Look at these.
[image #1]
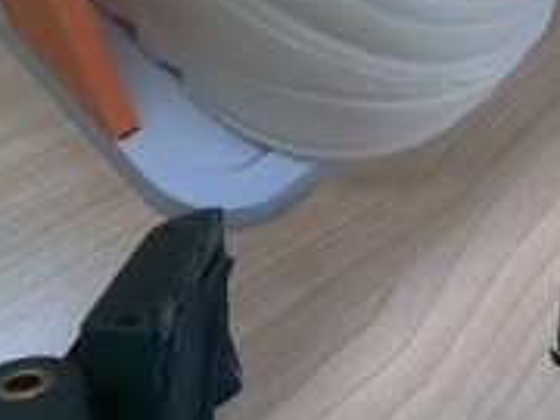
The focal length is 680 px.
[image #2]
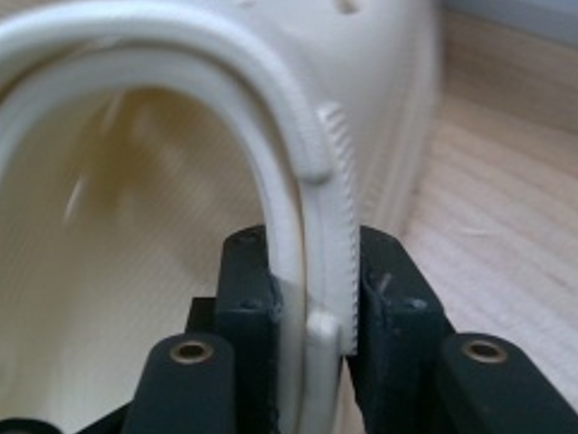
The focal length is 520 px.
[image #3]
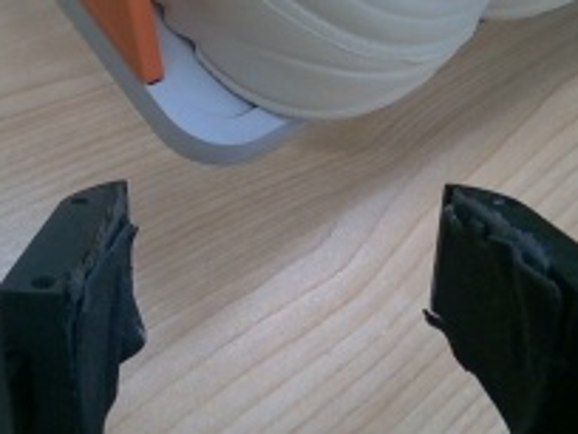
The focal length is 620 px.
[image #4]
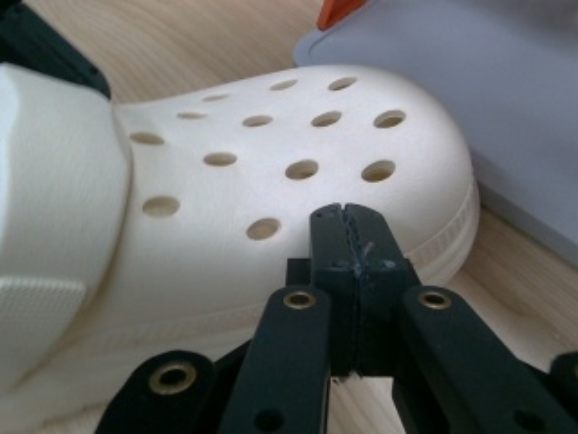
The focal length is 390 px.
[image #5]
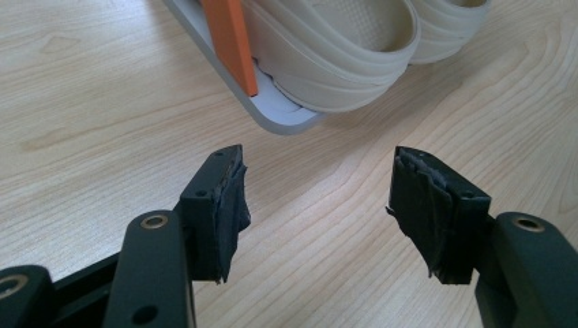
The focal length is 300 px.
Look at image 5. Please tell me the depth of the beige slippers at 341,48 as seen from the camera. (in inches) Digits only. 6.0
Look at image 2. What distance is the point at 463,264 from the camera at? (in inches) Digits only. 6.1
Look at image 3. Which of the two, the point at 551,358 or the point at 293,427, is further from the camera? point at 293,427
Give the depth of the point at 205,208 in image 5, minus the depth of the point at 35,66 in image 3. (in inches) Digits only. -4.3
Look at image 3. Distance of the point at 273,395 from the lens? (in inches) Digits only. 6.5
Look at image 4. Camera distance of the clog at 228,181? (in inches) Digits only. 4.5
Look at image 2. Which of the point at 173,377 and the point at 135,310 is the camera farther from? point at 135,310
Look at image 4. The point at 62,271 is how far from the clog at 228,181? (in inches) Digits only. 1.8
